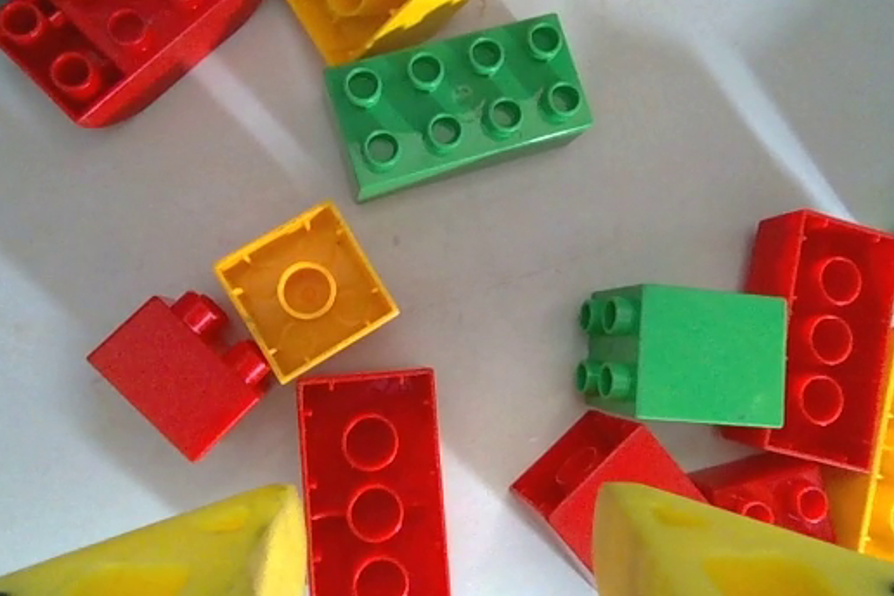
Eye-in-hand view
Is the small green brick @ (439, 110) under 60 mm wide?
Yes
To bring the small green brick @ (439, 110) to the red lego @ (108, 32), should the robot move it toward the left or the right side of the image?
left
